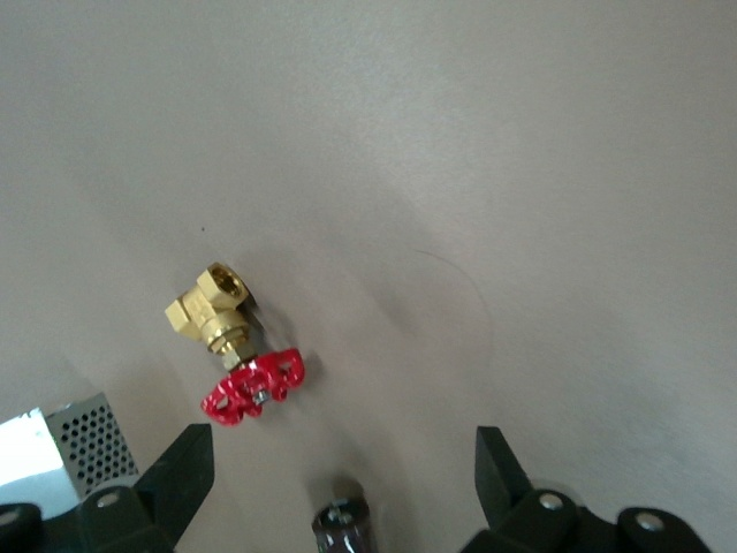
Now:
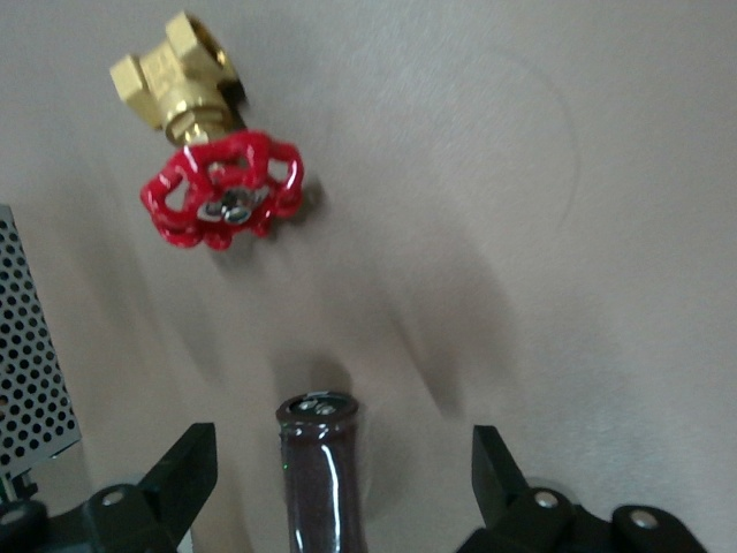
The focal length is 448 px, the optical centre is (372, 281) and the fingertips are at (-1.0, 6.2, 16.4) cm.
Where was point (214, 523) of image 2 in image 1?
out of view
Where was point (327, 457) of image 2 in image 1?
[350, 552]
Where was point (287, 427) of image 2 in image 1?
[320, 538]
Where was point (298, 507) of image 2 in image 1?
out of view
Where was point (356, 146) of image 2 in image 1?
[336, 327]
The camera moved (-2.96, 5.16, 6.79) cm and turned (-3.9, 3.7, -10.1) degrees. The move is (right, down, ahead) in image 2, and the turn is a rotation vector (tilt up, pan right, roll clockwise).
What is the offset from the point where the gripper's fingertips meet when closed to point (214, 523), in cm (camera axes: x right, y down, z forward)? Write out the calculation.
Same point in image 1: out of view, so can't triangulate
Estimated depth ≈ 19.3 cm
Right of the camera ≈ -6.9 cm
Down from the camera ≈ 10.6 cm
From the fingertips = (right, down, depth) - fingertips = (-6.9, 10.6, 19.3) - (-1.0, 6.2, 16.4) = (-5.9, 4.4, 2.9) cm
Between the fingers? no
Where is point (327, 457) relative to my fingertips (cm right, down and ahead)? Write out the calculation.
Same point in image 1: (350, 552)
Lens distortion: small
With the camera's turn undone = (350, 552) rotated by (3.9, -3.7, 10.1) degrees = (279, 504)
Parallax in x = 279 - 327 = -48 px
Pixels from centre = 279 - 372 = -93 px
Depth = (focal length × move right - pixels from centre × move ahead) / parallax = (448 × (-2.96) - (-93) × 6.79) / (-48) = (-1326.08 - (-631.47)) / (-48) = -694.61 / (-48) = 14.5 cm
Right of the camera = (x - centre x) × depth / focal length = (327 - 372) × 14.5 / 448 = -1.5 cm
Down from the camera = (y - centre y) × depth / focal length = (457 - 281) × 14.5 / 448 = 5.7 cm
From the fingertips = (right, down, depth) - fingertips = (-1.5, 5.7, 14.5) - (-1.0, 6.2, 16.4) = (-0.5, -0.5, -1.9) cm
Between the fingers? yes
